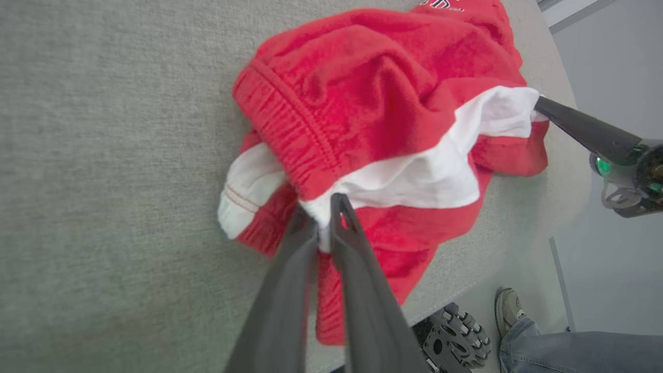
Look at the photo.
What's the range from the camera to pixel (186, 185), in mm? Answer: About 111 mm
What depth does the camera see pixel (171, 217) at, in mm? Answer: About 107 mm
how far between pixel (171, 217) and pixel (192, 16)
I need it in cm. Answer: About 10 cm
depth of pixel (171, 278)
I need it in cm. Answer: About 11 cm
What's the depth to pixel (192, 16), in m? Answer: About 0.12 m
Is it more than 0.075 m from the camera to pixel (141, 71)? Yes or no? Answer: Yes
